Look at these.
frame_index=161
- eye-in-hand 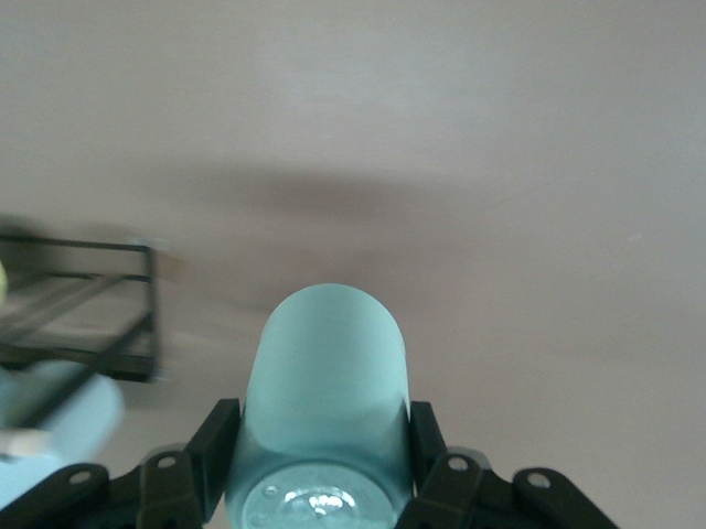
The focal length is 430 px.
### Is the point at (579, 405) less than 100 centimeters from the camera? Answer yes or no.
Yes

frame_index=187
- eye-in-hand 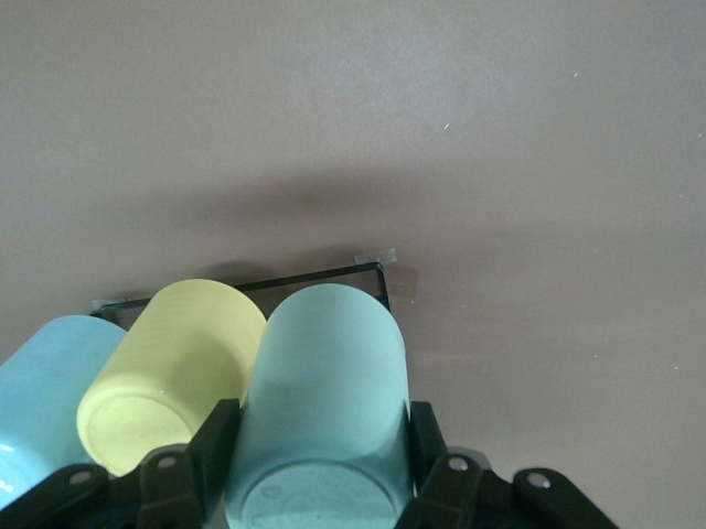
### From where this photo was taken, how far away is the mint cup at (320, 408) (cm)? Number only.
13.0

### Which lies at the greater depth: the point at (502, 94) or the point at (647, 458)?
point at (647, 458)

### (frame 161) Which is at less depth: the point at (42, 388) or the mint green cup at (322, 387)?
mint green cup at (322, 387)

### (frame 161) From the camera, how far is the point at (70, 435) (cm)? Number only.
27.5

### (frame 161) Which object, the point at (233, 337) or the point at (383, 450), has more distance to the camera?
point at (233, 337)

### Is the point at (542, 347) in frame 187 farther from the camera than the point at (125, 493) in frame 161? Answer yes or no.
Yes

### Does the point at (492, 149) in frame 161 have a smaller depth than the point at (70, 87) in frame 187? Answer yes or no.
No

